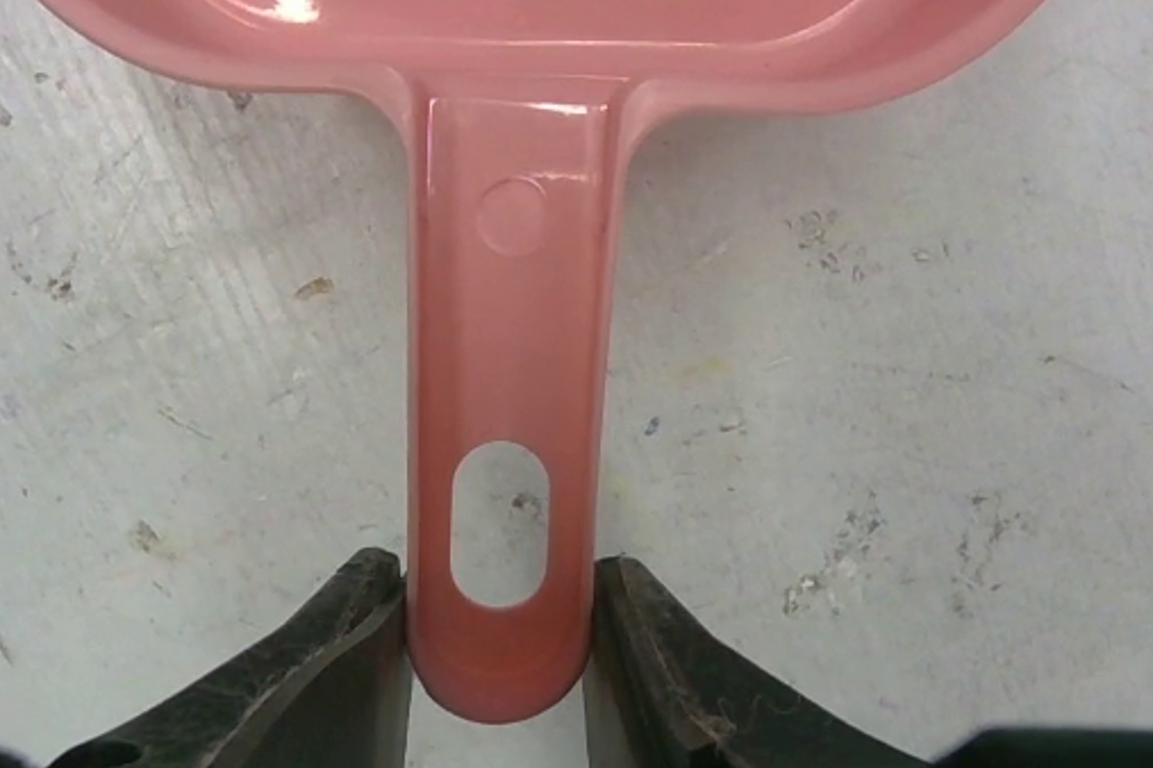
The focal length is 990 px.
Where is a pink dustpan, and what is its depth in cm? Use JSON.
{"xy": [533, 32], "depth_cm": 13.4}
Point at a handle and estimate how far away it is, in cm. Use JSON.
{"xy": [519, 162], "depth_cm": 11.6}
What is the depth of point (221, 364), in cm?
20.3
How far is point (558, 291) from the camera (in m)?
0.121
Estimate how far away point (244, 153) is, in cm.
19.3
